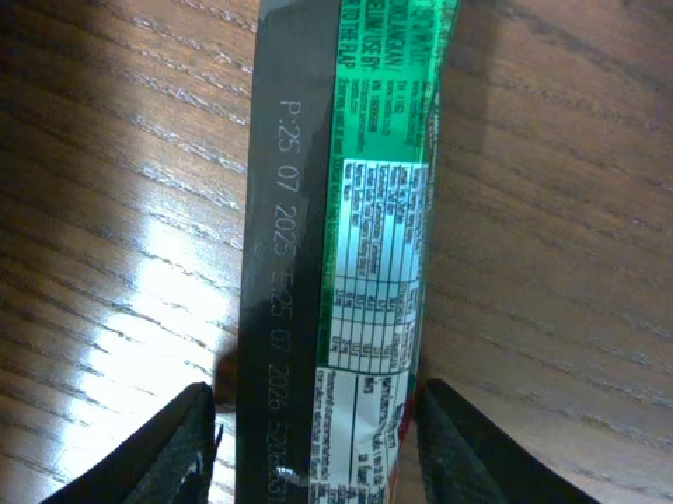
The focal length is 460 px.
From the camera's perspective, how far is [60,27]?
0.277 ft

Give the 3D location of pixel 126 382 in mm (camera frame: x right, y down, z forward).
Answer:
(-48, 30, 101)

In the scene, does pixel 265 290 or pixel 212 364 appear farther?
pixel 212 364

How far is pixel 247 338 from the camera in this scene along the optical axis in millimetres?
74

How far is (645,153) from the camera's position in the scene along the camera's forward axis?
8.8cm

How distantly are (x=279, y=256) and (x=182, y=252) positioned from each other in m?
0.033

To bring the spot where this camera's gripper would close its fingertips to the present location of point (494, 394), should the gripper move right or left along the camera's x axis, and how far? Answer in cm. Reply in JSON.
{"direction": "right", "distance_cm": 3.9}

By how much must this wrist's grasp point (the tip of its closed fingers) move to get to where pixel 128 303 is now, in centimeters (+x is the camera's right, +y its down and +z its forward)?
(-4.0, -2.3, 0.2)

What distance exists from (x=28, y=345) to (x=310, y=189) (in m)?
0.079

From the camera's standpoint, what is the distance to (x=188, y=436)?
0.259ft

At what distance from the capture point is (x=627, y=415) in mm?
99

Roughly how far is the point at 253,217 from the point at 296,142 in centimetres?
1.3

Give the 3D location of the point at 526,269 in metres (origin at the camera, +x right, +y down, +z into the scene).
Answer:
(0.038, 0.003, 0.093)

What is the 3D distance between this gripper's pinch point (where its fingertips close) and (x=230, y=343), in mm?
23

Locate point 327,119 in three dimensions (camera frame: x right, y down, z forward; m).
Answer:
(-0.001, -0.019, 0.066)

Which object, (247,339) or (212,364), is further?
(212,364)

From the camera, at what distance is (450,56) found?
85 millimetres

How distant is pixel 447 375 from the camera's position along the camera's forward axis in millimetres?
98

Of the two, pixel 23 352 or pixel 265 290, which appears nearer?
pixel 265 290

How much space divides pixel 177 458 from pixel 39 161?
0.215 feet

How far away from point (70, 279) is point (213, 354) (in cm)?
3.5

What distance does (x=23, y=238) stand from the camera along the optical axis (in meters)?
0.094

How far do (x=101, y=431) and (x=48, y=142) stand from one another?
66 millimetres

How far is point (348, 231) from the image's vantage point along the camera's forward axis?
0.068 meters
